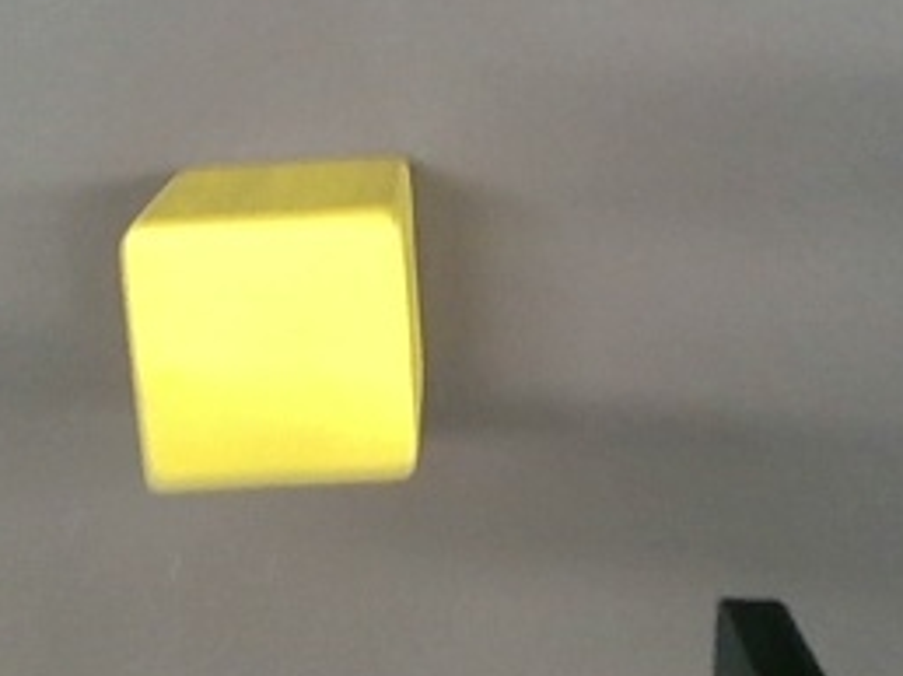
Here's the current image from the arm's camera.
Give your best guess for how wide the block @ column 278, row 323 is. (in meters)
0.052

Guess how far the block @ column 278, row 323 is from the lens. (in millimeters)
238

